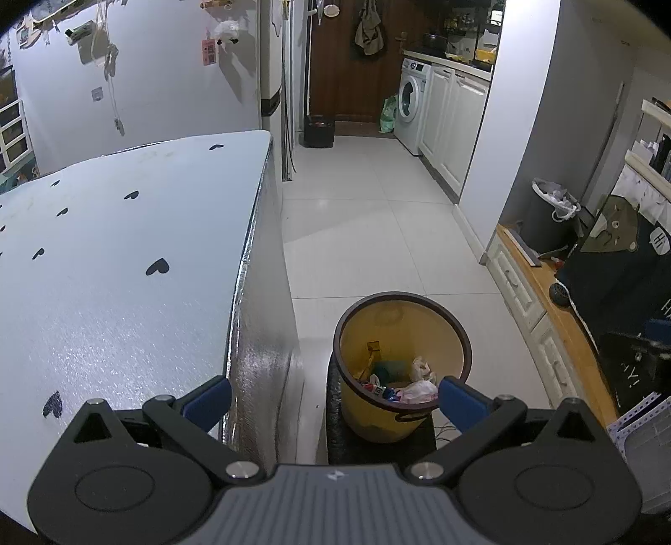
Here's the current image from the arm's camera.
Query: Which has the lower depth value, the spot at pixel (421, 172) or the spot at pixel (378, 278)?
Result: The nearer one is the spot at pixel (378, 278).
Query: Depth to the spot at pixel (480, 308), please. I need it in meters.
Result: Depth: 1.31 m.
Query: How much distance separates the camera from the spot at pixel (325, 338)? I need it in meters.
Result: Maybe 1.17 m.
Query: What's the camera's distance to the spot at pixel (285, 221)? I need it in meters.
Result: Looks like 1.65 m.
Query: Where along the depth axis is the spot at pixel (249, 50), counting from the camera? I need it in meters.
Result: Around 0.78 m.
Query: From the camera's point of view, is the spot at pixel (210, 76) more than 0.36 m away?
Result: Yes.
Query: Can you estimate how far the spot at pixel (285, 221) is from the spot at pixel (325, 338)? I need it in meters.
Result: About 0.79 m, straight-line.
